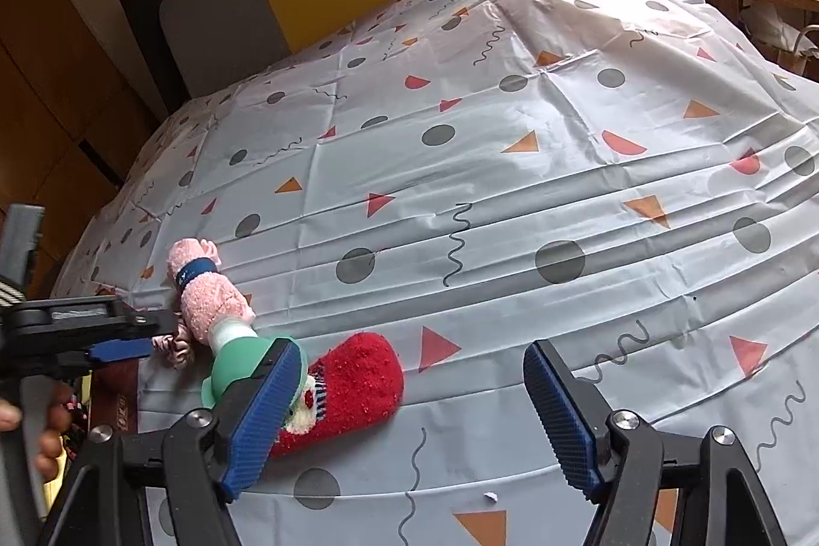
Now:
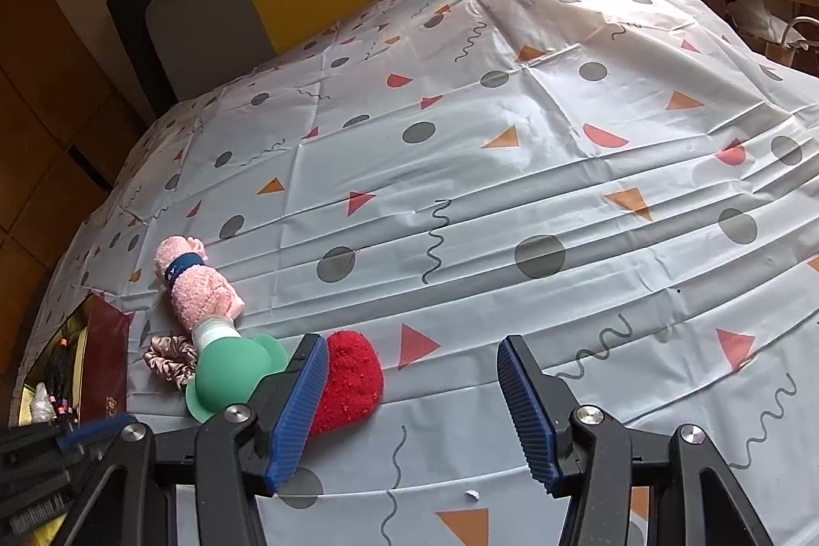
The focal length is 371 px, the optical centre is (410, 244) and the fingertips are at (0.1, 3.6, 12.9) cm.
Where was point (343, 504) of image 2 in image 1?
[360, 505]
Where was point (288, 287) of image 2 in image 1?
[307, 287]
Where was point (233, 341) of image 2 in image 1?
[250, 341]
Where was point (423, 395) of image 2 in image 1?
[443, 397]
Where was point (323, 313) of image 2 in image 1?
[343, 314]
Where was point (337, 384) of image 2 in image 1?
[357, 385]
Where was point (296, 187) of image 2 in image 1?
[314, 186]
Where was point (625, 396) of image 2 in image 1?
[641, 401]
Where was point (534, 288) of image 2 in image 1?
[555, 293]
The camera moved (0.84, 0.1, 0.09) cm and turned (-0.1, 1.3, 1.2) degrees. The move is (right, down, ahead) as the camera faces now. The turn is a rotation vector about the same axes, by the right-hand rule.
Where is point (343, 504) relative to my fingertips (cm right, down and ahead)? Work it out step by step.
Same point in image 1: (360, 505)
Lens distortion: too large to triangulate
Estimated depth ≈ 15.8 cm
Right of the camera ≈ -3.6 cm
Down from the camera ≈ 13.7 cm
Offset = (right, down, depth) − fingertips = (-3.6, 13.7, 15.8) − (0.1, 3.6, 12.9) = (-3.7, 10.1, 2.9) cm
Between the fingers? no
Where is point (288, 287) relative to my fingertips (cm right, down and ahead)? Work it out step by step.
Same point in image 1: (307, 287)
Lens distortion: too large to triangulate
Estimated depth ≈ 26.0 cm
Right of the camera ≈ -8.9 cm
Down from the camera ≈ 3.2 cm
Offset = (right, down, depth) − fingertips = (-8.9, 3.2, 26.0) − (0.1, 3.6, 12.9) = (-9.0, -0.4, 13.1) cm
Between the fingers? no
